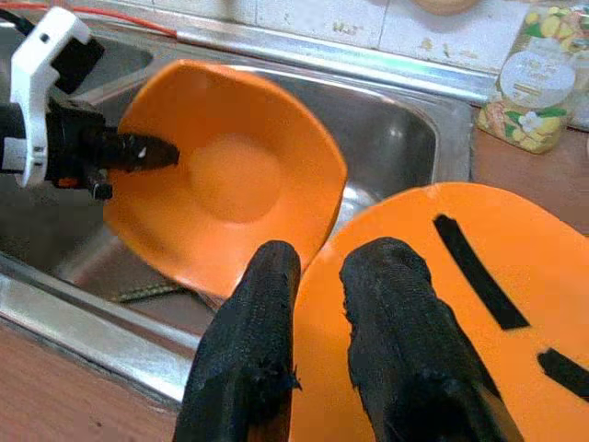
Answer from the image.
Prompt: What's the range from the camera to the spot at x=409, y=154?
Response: 41.7 centimetres

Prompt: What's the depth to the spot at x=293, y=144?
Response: 28.0 centimetres

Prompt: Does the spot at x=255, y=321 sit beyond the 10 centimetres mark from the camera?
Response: no

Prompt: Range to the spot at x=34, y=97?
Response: 21.4 centimetres

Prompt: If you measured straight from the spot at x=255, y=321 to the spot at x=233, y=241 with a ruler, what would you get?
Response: 25.8 centimetres

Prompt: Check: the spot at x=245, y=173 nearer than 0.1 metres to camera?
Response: no

